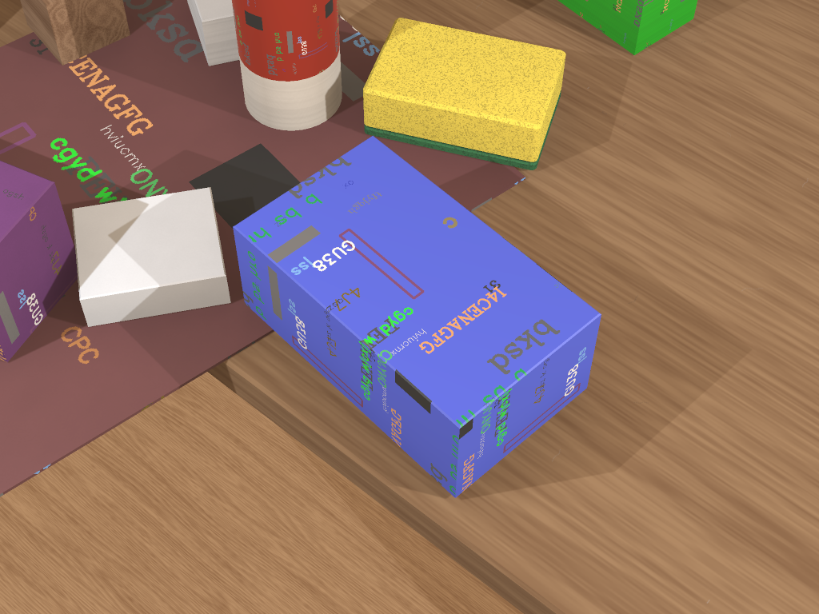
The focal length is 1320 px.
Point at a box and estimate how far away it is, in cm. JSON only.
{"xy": [417, 311], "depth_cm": 63.2}
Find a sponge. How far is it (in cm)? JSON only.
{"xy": [464, 93], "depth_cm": 76.4}
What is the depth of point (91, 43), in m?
0.834
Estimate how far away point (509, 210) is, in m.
0.761
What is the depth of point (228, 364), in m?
0.696
